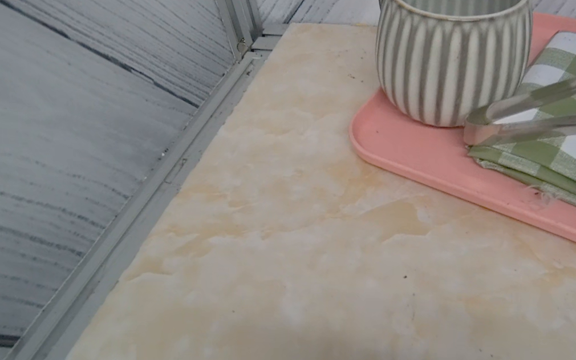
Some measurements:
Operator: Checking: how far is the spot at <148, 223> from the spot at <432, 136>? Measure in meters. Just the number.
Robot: 0.22
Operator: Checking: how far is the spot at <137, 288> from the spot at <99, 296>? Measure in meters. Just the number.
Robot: 0.06
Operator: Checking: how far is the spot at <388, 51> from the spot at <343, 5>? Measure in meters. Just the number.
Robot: 0.21
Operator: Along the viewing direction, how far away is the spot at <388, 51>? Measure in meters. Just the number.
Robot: 0.26
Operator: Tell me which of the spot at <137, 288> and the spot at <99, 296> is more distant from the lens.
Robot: spot at <99, 296>
